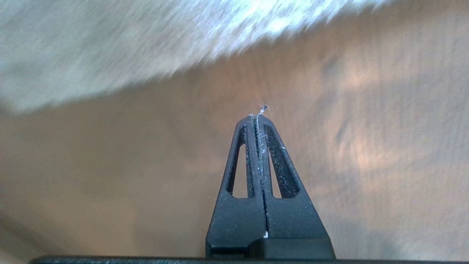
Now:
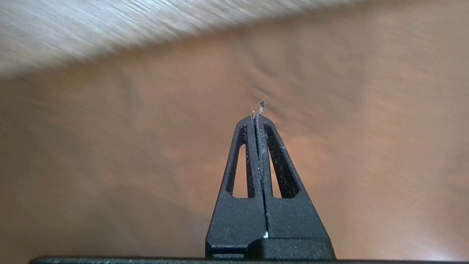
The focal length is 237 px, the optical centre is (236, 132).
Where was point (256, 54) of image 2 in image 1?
out of view
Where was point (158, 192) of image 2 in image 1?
[356, 214]
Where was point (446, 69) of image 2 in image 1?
out of view
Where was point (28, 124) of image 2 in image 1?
[207, 130]
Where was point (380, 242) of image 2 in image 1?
out of view
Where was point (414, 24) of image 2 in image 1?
out of view
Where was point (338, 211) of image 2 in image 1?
out of view
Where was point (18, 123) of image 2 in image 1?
[195, 128]
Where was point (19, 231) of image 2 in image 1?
[169, 232]
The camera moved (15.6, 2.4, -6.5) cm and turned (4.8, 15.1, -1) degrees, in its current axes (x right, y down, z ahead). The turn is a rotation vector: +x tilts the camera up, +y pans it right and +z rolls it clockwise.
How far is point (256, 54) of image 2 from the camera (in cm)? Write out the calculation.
In image 1: out of view, so can't triangulate
Estimated depth ≈ 20.4 cm
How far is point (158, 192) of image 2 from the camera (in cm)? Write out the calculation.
In image 1: (356, 214)
Lens distortion: small
Corrected for the turn = (356, 214) rotated by (-4.8, -15.1, 1) degrees = (286, 230)
Parallax in x = 286 - 158 = 128 px
Pixels from centre = 286 - 236 = 50 px
Depth = (focal length × move right - pixels from centre × move ahead) / parallax = (237 × 15.6 - 50 × (-6.5)) / 128 = (3697.2 - (-325)) / 128 = 4022.2 / 128 = 31.4 cm
